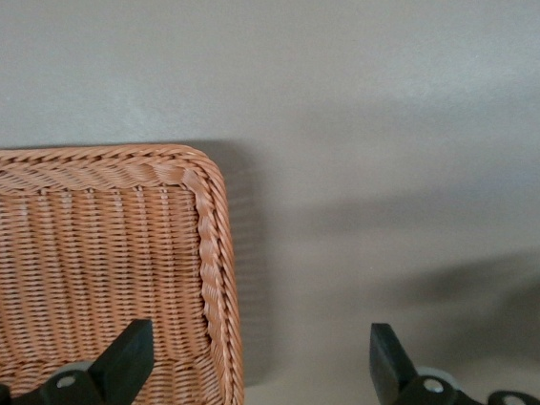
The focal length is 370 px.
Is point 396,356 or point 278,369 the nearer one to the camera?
point 396,356

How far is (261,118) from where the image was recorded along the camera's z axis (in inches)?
12.74

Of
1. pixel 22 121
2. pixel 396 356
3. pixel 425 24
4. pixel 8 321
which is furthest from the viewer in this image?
pixel 8 321

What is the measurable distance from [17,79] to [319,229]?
0.292m

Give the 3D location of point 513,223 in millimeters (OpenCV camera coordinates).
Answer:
(231, 19, 338)

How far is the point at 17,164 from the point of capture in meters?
0.276

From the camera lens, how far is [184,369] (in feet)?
1.182

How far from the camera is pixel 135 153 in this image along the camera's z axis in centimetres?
27.0

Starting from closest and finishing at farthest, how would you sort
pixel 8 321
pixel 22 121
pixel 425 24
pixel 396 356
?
pixel 396 356 < pixel 425 24 < pixel 22 121 < pixel 8 321

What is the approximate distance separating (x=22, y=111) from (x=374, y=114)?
0.307m

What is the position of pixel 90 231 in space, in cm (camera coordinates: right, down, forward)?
(-16.4, 2.7, 34.3)

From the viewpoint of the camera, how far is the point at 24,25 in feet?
1.029

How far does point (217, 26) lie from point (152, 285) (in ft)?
0.778

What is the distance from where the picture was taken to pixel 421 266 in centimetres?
34.8

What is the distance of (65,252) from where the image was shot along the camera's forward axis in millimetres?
347

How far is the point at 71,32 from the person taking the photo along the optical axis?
0.314 meters

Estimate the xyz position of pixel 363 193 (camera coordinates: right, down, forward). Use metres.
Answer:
(0.086, -0.008, 0.335)

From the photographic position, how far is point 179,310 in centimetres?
35.4

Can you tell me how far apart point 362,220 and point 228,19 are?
0.209 metres

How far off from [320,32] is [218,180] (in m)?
0.154

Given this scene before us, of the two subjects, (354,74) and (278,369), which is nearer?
(354,74)

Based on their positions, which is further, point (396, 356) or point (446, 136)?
point (446, 136)

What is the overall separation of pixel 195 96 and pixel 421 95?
0.197 metres
